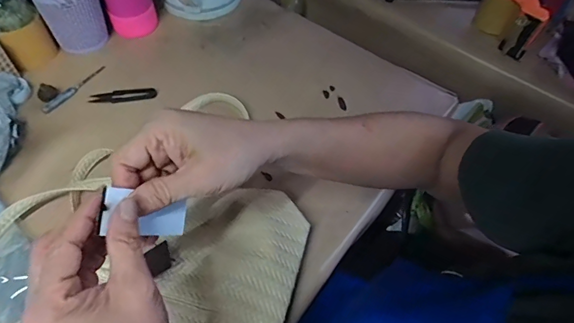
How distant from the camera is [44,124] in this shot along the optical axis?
0.578 meters

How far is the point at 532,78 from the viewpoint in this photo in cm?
72.7

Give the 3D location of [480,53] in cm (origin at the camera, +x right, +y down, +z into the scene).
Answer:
(36.6, -20.4, 75.7)

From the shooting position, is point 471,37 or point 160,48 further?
point 471,37

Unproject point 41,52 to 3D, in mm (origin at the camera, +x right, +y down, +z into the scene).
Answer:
(-397, -176, 647)

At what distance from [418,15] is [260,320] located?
70.6cm

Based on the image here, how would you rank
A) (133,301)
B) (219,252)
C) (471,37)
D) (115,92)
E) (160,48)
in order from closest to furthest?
1. (133,301)
2. (219,252)
3. (115,92)
4. (160,48)
5. (471,37)

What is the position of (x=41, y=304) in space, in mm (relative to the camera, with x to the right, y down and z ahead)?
(-134, 78, 218)

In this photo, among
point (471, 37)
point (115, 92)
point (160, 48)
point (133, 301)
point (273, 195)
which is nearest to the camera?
point (133, 301)

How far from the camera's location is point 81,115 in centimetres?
59.6

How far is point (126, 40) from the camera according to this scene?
698mm

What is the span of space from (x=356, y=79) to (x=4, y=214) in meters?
0.524

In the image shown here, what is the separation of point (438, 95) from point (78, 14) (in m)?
0.581

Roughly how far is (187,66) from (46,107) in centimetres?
21.9

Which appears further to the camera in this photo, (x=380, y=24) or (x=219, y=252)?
(x=380, y=24)

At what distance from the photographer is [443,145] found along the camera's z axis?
376 mm

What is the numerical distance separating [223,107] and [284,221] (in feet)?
0.761

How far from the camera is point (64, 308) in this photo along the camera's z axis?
8.77 inches

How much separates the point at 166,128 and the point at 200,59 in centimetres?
43.7

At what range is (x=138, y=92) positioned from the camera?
62.5cm

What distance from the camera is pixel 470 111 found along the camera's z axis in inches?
28.93

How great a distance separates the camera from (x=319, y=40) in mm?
686

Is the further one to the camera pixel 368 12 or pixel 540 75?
pixel 368 12
